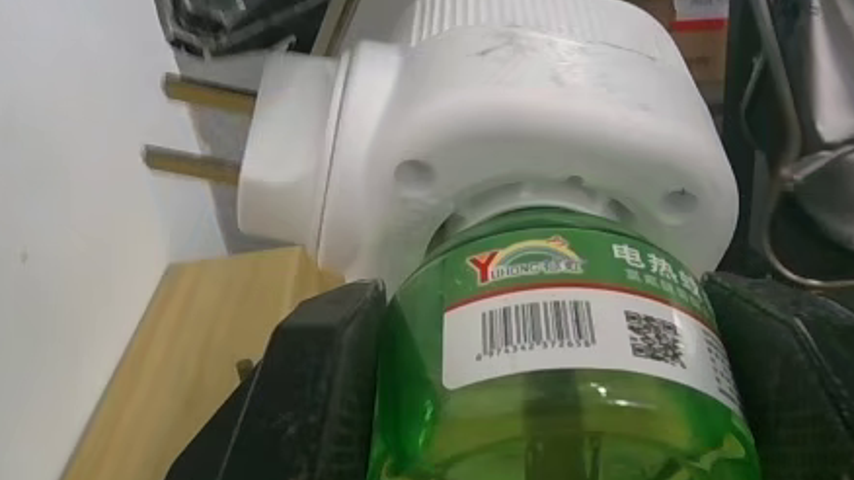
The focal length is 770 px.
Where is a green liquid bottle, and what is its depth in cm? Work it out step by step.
Location: (566, 447)
Edge pixels: (377, 403), (737, 403)
Apparent size = 737 - 377 = 360 px
Actual size ~ 3.6 cm
Distance = focal length * actual size / apparent size = 770 * 3.6 / 360 = 7.7 cm
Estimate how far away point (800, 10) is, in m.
0.929
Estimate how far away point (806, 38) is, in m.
0.923
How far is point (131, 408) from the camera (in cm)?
44.0
